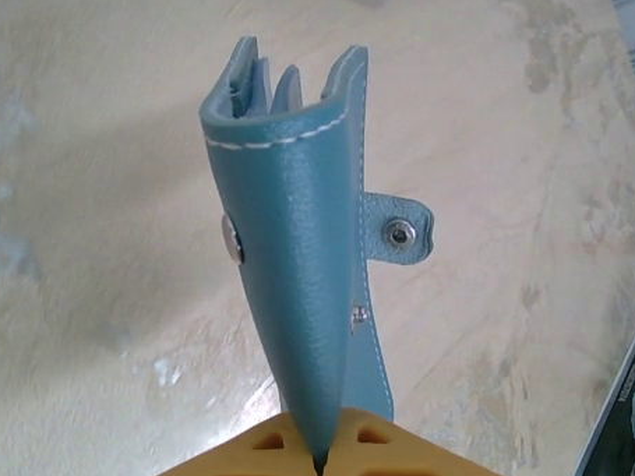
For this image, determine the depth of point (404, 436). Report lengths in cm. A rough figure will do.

Estimated at 8cm.

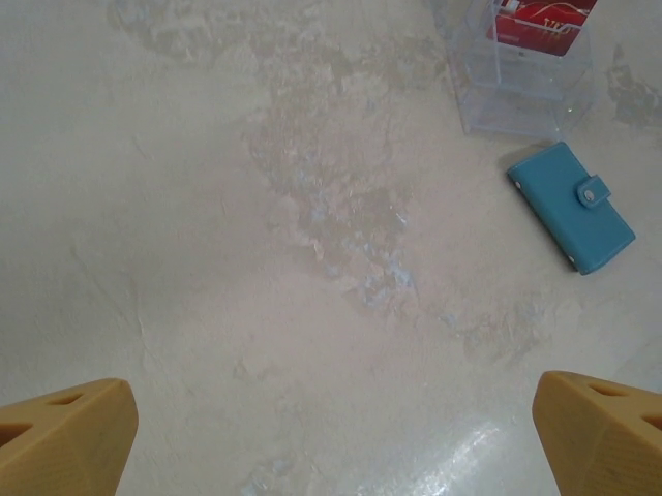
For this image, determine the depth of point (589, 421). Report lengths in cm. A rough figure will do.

Estimated at 8cm.

